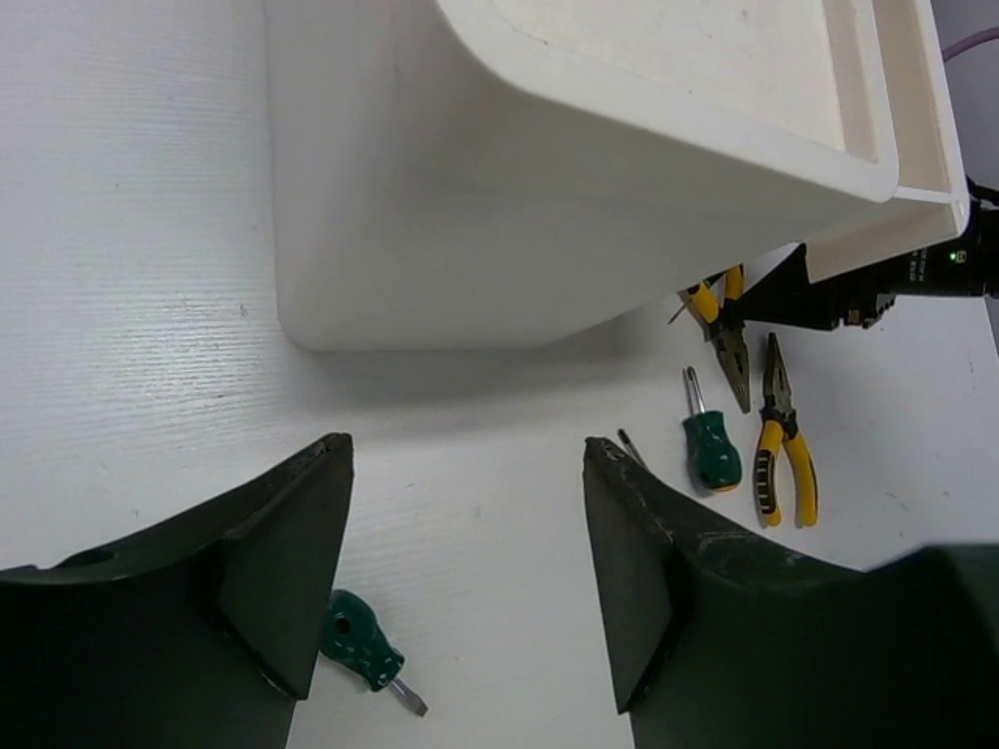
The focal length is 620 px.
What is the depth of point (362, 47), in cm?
16.6
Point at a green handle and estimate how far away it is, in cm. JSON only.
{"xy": [715, 467], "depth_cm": 45.3}
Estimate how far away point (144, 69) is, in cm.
35.7
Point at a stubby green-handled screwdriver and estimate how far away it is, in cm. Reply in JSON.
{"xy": [355, 643], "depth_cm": 33.0}
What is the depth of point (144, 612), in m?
0.062
